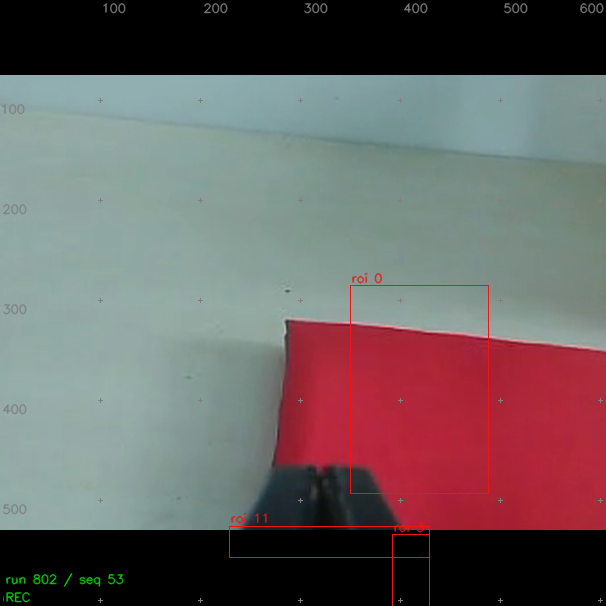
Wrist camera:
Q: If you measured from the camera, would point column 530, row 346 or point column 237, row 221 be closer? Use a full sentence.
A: Comparing point column 530, row 346 with point column 237, row 221, the nearer to the camera is point column 530, row 346.
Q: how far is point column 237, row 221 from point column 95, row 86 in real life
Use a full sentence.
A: The straight-line distance between point column 95, row 86 and point column 237, row 221 is 19.7 cm.
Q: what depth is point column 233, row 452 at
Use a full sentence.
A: The z-distance from the camera to point column 233, row 452 is 38.2 cm.
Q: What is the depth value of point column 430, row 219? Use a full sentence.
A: The distance from the camera to point column 430, row 219 is 58.5 cm.
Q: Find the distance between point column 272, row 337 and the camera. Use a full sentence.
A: The depth of point column 272, row 337 is 45.5 cm.
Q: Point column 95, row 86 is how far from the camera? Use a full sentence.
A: Point column 95, row 86 is at a depth of 67.2 cm.
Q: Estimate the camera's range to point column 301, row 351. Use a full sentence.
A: Looking through the camera, point column 301, row 351 is about 41.5 cm away.
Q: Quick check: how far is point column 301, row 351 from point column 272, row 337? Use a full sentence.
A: In the real scene, point column 301, row 351 and point column 272, row 337 are separated by 4.3 cm, point to point.
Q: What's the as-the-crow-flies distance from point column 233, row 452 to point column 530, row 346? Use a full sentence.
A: The Euclidean distance from point column 233, row 452 to point column 530, row 346 measures 15.9 cm.
